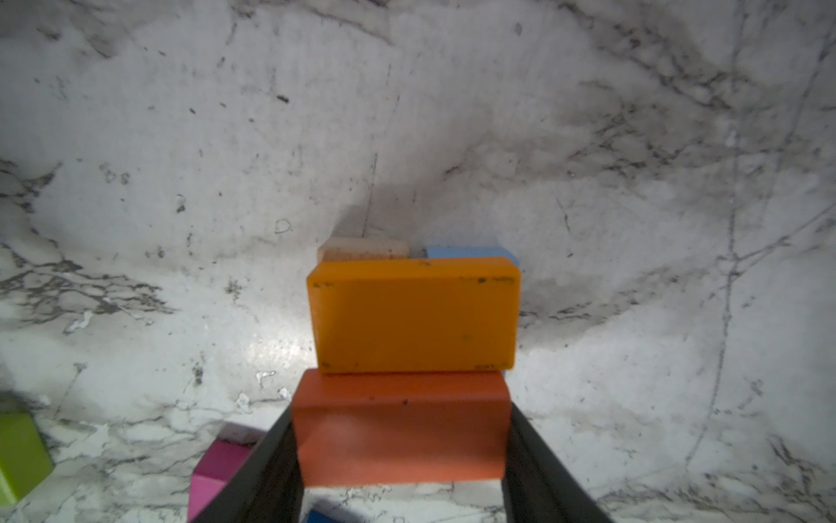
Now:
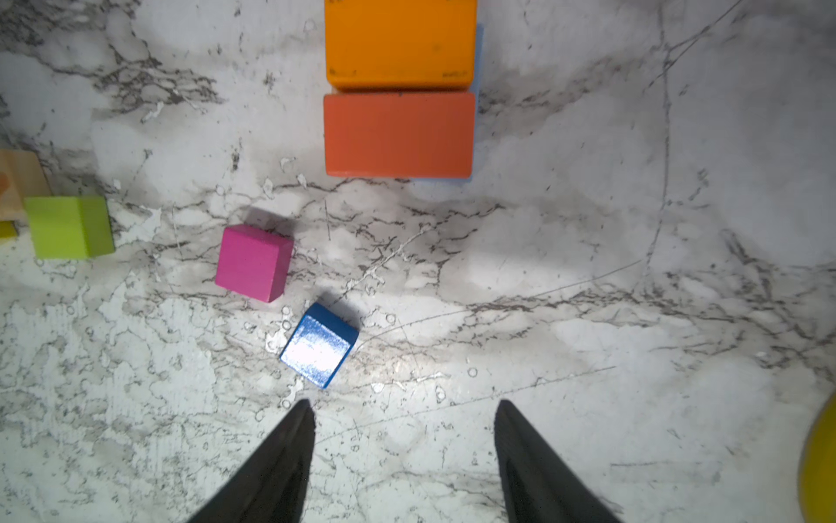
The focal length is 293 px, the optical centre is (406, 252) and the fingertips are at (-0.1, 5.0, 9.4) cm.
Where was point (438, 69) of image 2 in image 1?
[468, 360]
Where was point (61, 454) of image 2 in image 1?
out of view
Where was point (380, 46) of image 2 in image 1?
[388, 334]
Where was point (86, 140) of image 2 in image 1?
out of view
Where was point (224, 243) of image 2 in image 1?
[198, 470]
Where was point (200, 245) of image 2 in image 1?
[164, 459]
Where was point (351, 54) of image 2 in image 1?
[350, 345]
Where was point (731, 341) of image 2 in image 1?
out of view
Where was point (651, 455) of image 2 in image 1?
out of view
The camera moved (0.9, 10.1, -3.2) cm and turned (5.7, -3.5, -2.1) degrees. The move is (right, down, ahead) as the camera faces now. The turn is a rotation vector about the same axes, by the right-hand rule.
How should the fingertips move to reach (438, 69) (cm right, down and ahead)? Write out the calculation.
Match in image 1: (468, 360)
Lens distortion: small
With the camera's turn undone = (468, 360) rotated by (-5.7, 3.5, 2.1) degrees = (485, 399)
Shift in y = 399 − 69 = 330 px
Pixels from centre = 399 − 252 = 147 px
Depth = (focal length × move down − pixels from centre × move ahead) / shift = (293 × 10.1 − 147 × (-3.2)) / 330 = (2959.3 − (-470.4)) / 330 = 3429.7 / 330 = 10.4 cm
Right of the camera ≈ 1.1 cm
Down from the camera ≈ -6.1 cm
From the fingertips = (right, down, depth) − fingertips = (1.1, -6.1, 10.4) − (-0.1, 5.0, 9.4) = (1.2, -11.1, 1.0) cm
Would closing now pinch that exact spot? no
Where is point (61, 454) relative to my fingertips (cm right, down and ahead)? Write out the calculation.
Match in image 1: out of view, so can't triangulate
Depth by eye ≈ 19.5 cm
Right of the camera ≈ -23.0 cm
Down from the camera ≈ 12.7 cm
From the fingertips = (right, down, depth) − fingertips = (-23.0, 12.7, 19.5) − (-0.1, 5.0, 9.4) = (-22.9, 7.7, 10.1) cm
Would closing now pinch that exact spot? no
